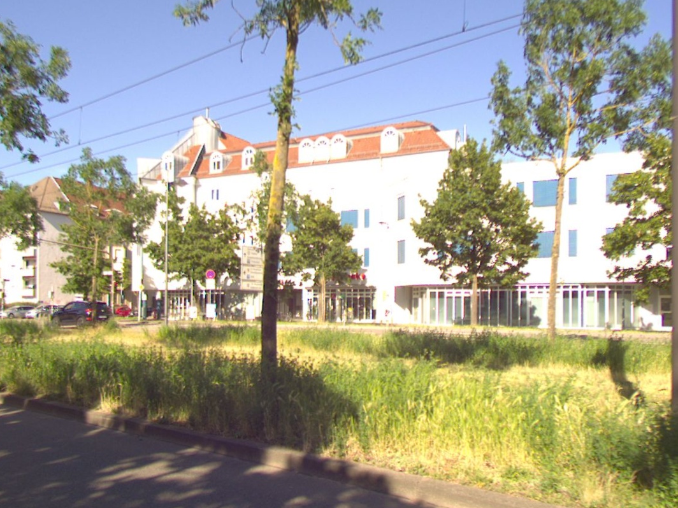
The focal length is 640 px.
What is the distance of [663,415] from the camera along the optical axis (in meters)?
7.50

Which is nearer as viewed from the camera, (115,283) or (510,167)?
(510,167)

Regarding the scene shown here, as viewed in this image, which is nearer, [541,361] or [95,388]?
[95,388]

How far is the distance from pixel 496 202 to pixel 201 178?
37.6 m

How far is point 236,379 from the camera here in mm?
7216

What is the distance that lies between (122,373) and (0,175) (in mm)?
29881

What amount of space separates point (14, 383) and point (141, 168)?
59.2 meters

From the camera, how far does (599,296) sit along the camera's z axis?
41.2 meters

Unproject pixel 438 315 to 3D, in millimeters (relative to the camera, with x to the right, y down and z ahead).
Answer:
(7151, 4363, 46020)

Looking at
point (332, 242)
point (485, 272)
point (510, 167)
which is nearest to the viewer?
point (485, 272)

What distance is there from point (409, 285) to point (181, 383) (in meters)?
39.7

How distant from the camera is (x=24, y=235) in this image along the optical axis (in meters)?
33.5

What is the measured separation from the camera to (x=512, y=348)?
1358 cm

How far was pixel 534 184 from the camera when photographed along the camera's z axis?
43.2 m

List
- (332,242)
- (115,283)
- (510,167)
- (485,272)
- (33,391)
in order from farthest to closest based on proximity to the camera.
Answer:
(115,283), (510,167), (332,242), (485,272), (33,391)

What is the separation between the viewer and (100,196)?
90.6 ft

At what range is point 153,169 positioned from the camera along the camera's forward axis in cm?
6600

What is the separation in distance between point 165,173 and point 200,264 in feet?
72.1

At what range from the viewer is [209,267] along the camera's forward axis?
46.5m

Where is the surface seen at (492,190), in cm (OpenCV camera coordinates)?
(769, -308, 3243)

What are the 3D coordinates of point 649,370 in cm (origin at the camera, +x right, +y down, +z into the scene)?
(583, 214, 1200)

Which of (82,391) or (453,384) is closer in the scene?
(453,384)

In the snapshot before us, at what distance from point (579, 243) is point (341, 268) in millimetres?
15390
